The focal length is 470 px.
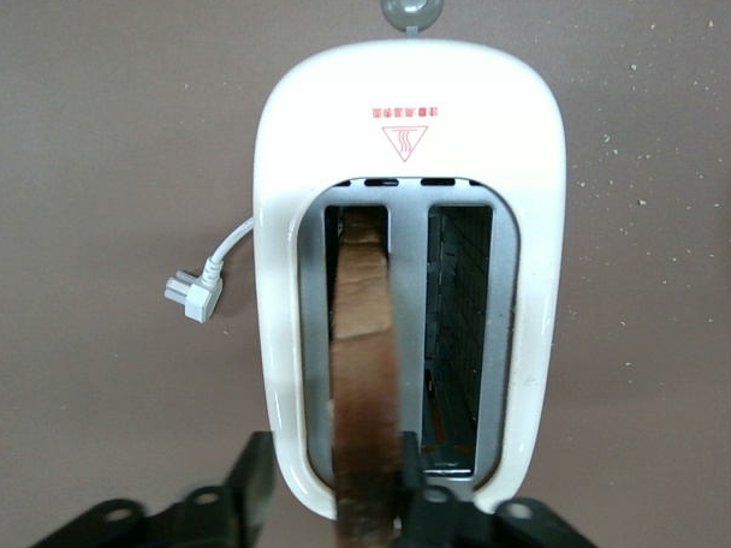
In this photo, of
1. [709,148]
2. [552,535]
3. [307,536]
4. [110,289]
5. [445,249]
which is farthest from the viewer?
[307,536]

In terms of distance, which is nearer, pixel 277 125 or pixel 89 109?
pixel 277 125

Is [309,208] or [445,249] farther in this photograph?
[445,249]

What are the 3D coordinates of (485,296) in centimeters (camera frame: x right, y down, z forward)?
(5.0, 0.9, 19.6)

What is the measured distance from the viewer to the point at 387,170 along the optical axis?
0.176m

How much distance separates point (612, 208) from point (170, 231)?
325mm

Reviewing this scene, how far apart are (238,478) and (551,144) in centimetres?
15.5

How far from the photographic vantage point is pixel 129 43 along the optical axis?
1.030ft

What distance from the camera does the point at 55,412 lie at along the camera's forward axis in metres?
0.395

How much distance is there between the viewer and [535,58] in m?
0.310

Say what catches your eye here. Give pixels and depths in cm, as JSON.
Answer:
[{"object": "toasted brown bread slice", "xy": [366, 383], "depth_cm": 12.9}]

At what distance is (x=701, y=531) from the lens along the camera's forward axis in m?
0.411

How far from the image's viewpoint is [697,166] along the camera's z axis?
326mm

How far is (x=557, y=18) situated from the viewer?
30.3 cm

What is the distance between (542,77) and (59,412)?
466mm

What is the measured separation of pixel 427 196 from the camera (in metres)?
0.183

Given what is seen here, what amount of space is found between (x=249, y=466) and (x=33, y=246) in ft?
1.062

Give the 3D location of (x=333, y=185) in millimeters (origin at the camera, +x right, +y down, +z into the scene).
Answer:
(-12, -34, 179)
